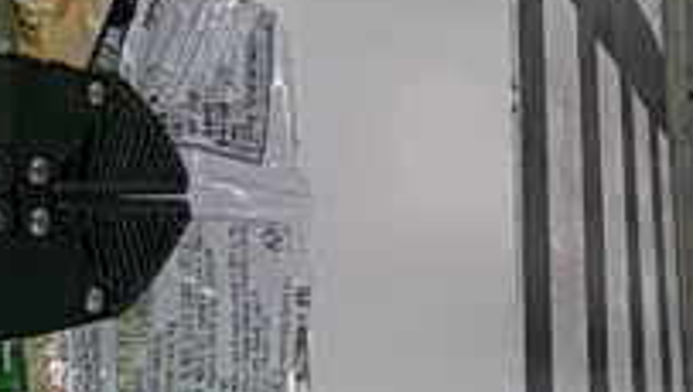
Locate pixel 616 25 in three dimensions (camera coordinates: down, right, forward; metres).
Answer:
(-1.098, 1.736, 4.611)

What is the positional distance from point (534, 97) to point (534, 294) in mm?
834

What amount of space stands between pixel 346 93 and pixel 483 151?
0.580 ft

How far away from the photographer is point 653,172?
5306 mm

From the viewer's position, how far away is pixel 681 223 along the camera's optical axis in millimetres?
6096

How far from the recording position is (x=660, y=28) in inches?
244.34

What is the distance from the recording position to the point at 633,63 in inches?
194.99

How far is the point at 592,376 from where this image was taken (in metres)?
3.464

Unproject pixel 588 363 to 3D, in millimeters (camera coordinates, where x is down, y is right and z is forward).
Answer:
(790, 1146, 3405)

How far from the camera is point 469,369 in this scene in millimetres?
480

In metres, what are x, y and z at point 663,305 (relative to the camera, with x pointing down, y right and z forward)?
(0.801, 2.322, 5.219)

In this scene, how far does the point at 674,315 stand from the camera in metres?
5.571

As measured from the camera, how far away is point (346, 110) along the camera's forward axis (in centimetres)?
38.9

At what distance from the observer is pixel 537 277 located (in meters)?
2.904
